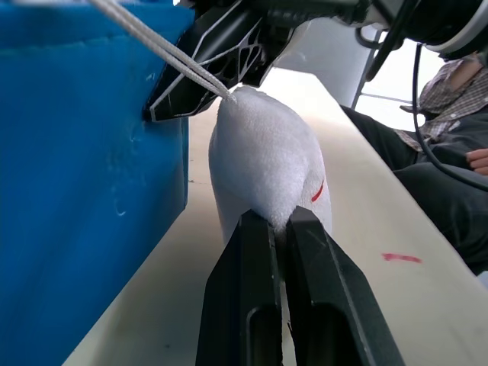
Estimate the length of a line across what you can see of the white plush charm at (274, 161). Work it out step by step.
True size ≈ 3.8 cm
Endpoints: (209, 168), (322, 156)
Apparent size = sqrt((322 - 209)^2 + (168 - 156)^2) = 114 px
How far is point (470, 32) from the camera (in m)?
0.195
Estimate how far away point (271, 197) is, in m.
0.078
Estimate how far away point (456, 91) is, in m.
0.973
